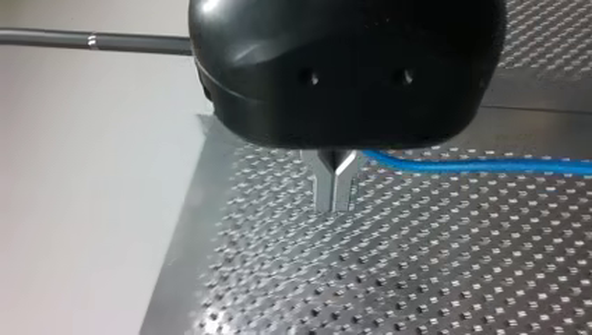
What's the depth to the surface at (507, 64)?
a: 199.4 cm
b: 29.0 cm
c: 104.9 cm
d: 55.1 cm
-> d
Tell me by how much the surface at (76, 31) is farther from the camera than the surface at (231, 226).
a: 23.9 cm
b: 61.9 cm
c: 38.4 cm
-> a
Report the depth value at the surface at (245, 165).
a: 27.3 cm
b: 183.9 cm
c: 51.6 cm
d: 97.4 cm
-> c
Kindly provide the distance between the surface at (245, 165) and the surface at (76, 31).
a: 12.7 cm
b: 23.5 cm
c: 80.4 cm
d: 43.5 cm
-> d
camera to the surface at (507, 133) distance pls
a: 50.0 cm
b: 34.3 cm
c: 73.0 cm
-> a
